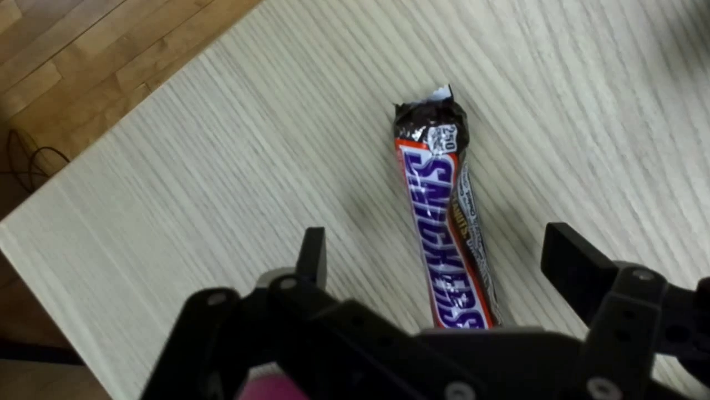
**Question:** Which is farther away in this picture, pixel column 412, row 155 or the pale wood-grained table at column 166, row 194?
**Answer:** The pale wood-grained table at column 166, row 194.

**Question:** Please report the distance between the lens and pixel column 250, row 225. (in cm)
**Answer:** 19.8 cm.

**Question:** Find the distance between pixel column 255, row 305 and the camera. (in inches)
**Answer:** 4.5 in.

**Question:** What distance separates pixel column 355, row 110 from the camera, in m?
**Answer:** 0.182 m.

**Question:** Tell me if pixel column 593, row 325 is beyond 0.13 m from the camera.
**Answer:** No.

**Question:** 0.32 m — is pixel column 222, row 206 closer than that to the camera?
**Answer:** Yes.

